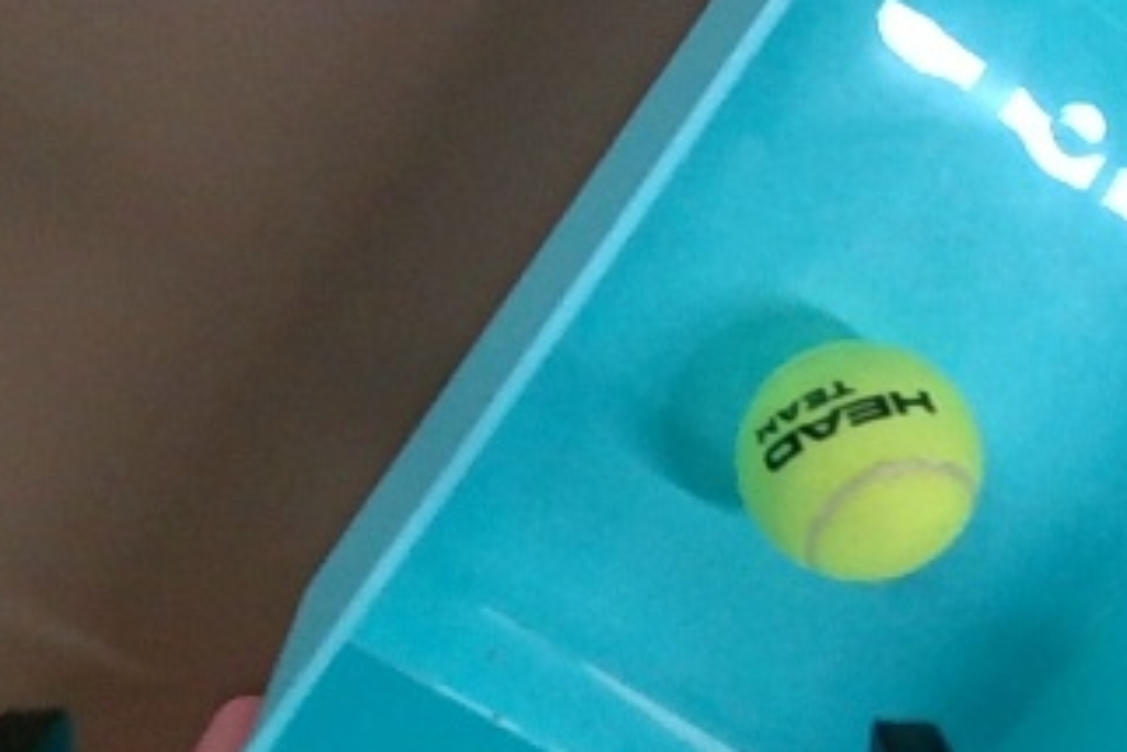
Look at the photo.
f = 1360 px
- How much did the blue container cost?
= I can't tell its price from the photo.
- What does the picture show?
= A yellow-green tennis ball lies in a shiny blue container, with a blurry brown surface to the left.
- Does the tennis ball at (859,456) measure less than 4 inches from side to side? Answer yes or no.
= Yes.
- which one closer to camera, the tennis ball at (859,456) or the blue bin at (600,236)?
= blue bin
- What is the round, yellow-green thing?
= A tennis ball
